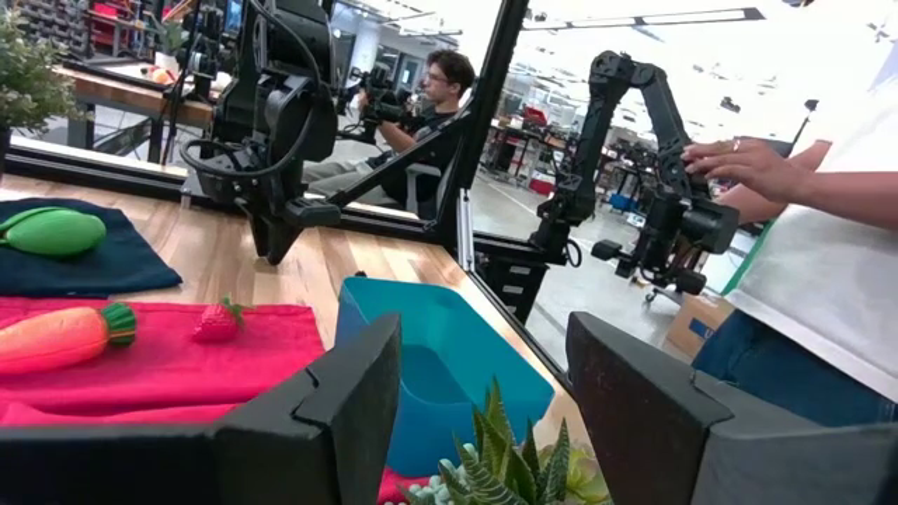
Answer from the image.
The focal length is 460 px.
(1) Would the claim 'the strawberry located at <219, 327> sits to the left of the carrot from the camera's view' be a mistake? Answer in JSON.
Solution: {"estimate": "yes"}
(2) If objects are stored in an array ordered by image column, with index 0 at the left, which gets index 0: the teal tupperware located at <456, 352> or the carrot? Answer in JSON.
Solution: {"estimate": "the carrot"}
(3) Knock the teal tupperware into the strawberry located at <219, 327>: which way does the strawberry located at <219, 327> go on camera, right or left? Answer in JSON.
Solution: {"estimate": "left"}
